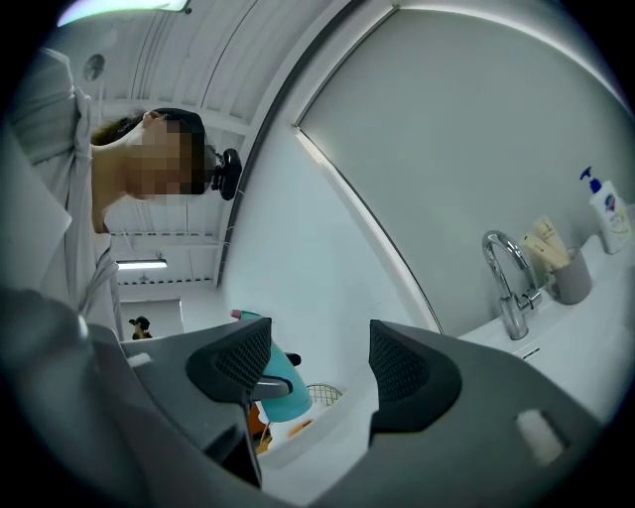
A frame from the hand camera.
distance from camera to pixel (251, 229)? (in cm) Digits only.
146.9

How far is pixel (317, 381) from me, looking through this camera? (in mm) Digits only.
700

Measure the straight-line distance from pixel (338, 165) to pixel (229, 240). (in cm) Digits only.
230.6

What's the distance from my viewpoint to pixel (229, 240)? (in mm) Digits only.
2388

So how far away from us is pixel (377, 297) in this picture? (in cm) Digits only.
48.4

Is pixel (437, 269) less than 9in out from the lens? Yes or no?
no

